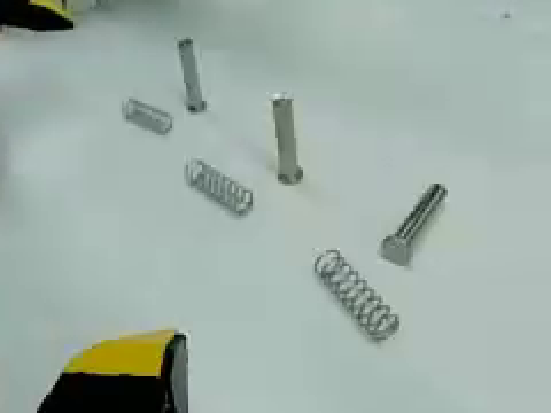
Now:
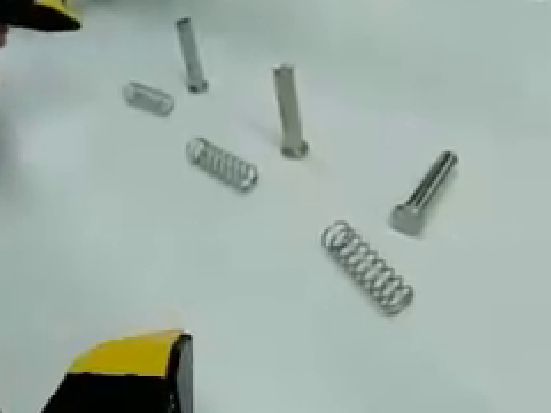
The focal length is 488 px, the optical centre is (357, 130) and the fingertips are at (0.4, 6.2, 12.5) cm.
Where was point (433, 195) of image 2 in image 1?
[422, 226]
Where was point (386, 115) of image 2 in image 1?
[381, 137]
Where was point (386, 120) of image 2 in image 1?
[381, 141]
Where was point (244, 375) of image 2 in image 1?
[238, 397]
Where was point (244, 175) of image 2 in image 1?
[240, 199]
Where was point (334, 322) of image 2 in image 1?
[323, 347]
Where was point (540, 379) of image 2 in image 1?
[534, 398]
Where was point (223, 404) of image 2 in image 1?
out of view
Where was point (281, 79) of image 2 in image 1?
[279, 108]
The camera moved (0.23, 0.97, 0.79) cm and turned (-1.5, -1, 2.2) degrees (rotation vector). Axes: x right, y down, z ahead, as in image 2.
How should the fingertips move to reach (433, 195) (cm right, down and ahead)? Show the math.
Match in image 1: (422, 226)
Lens distortion: too large to triangulate
Depth ≈ 25.8 cm
Right of the camera = (x − centre x) × depth ÷ focal length = (433 − 357) × 25.8 ÷ 488 = 4.0 cm
Down from the camera = (y − centre y) × depth ÷ focal length = (195 − 130) × 25.8 ÷ 488 = 3.4 cm
From the fingertips = (right, down, depth) − fingertips = (4.0, 3.4, 25.8) − (0.4, 6.2, 12.5) = (3.6, -2.8, 13.3) cm
Between the fingers? no
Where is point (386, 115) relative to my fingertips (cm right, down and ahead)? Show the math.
Match in image 1: (381, 137)
Lens distortion: small
Corrected for the turn = (381, 137) rotated by (1.5, 1, -2.2) degrees = (390, 123)
Disparity in y = 123 − 115 = 8 px, too small to triangulate
Depth ≈ 32.8 cm
Right of the camera = (x − centre x) × depth ÷ focal length = (386 − 357) × 32.8 ÷ 488 = 1.9 cm
Down from the camera = (y − centre y) × depth ÷ focal length = (115 − 130) × 32.8 ÷ 488 = -1.0 cm
From the fingertips = (right, down, depth) − fingertips = (1.9, -1.0, 32.8) − (0.4, 6.2, 12.5) = (1.5, -7.2, 20.3) cm
Between the fingers? no
